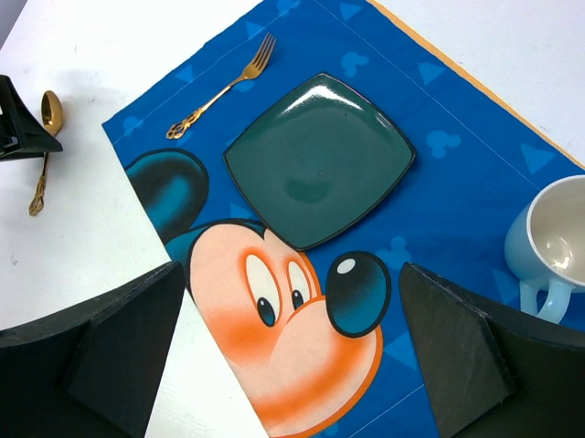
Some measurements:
Is the mug beyond where the jaws end up after a 7cm advance along their pointing direction?
Answer: yes
Where is the placemat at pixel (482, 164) left-right relative to the gripper fingers, and how far? I need it in cm. Use signs: + is left.
Answer: -20.3
Q: how far are the fingertips from the dark green square plate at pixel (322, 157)? I need it in cm.
Answer: 28.8
